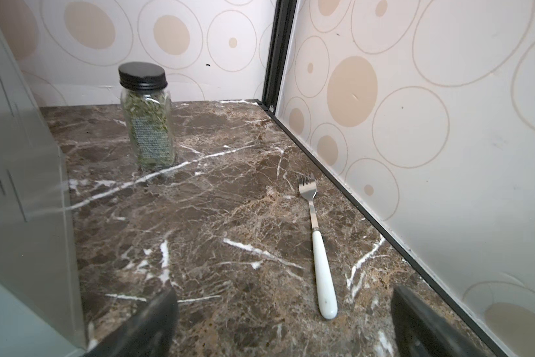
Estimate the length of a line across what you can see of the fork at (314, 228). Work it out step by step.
Real size ≈ 15.5 cm
Opposite edges: (306, 179), (330, 319)
Size in pixels = √((330 - 306)² + (319 - 179)²) = 142 px
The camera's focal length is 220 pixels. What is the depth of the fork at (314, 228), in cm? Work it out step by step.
Depth = focal length · real size / size in pixels = 220 · 15.5 / 142 = 24.0 cm
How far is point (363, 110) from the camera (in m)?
0.354
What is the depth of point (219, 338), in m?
0.164
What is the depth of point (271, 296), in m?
0.193
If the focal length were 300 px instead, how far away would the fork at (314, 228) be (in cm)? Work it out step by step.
Depth = focal length · real size / size in pixels = 300 · 15.5 / 142 = 32.7 cm
